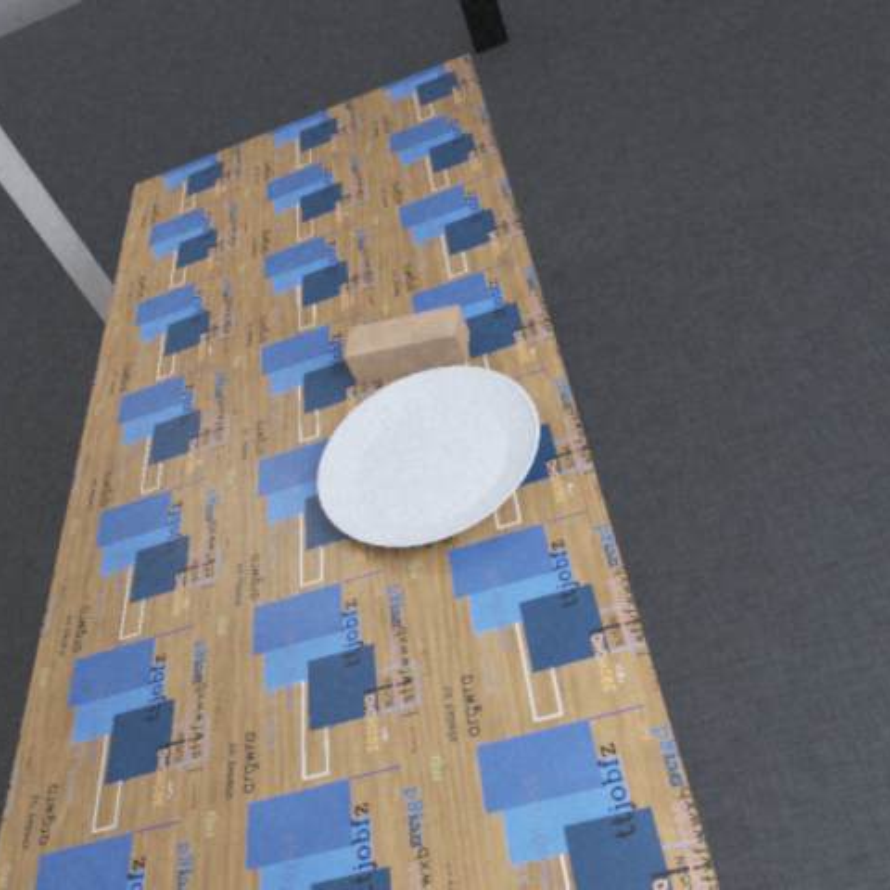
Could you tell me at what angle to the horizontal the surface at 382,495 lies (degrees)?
Approximately 0°

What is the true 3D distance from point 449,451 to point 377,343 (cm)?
Approximately 17 centimetres

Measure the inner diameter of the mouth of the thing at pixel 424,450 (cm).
Approximately 23 centimetres

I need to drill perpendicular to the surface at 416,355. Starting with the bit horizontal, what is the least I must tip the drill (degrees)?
Approximately 0°

